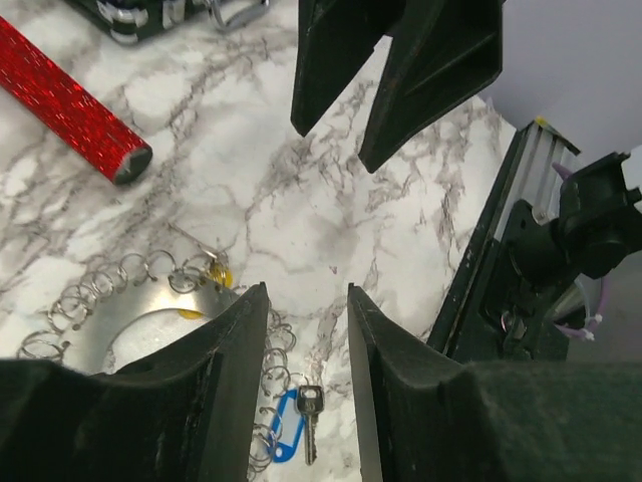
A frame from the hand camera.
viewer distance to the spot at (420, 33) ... 15.2 centimeters.
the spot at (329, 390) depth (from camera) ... 30.1 centimeters.
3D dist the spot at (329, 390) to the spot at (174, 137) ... 25.0 centimeters.
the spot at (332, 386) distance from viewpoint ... 30.4 centimeters.
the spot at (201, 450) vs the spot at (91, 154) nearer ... The spot at (201, 450).
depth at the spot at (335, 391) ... 30.3 centimeters.
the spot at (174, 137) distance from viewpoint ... 34.2 centimeters.
